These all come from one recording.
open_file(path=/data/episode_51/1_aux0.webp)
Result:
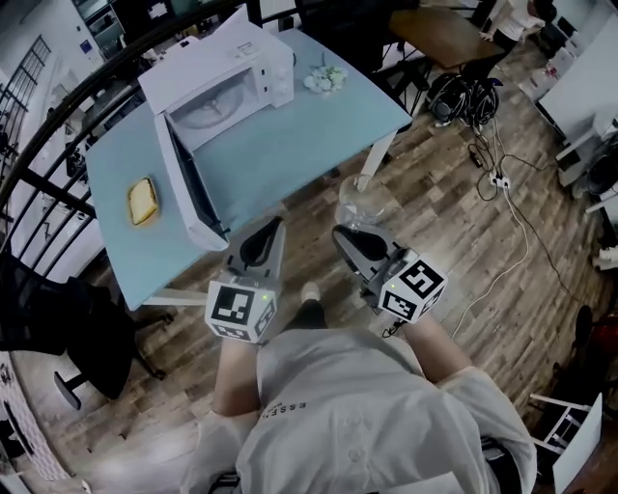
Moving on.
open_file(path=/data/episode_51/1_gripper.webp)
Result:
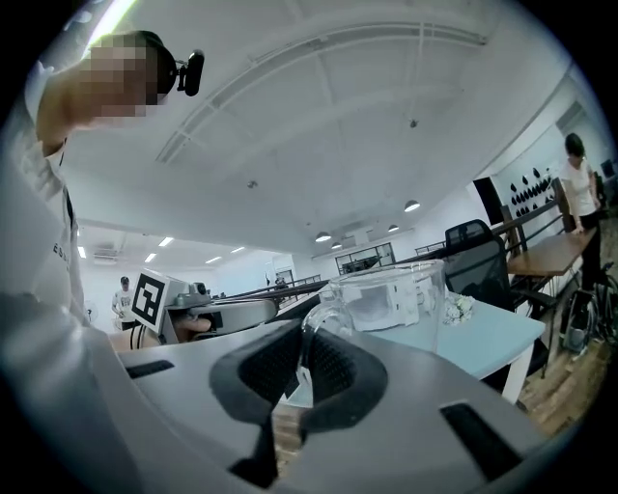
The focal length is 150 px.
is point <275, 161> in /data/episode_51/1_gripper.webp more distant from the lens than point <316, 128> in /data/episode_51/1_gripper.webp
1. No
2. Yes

2

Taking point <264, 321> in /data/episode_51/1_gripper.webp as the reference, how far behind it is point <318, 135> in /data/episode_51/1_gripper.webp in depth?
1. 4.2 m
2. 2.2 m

2

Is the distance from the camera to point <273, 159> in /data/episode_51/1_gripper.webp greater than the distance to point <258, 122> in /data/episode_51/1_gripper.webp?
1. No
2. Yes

2

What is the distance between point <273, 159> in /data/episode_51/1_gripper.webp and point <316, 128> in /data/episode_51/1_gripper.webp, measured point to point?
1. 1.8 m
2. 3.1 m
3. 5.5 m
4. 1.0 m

4

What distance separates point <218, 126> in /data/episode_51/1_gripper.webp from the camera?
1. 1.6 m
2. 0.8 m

1

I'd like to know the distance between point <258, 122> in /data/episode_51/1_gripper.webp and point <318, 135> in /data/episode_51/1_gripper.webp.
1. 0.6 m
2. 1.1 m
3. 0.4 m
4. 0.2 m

2

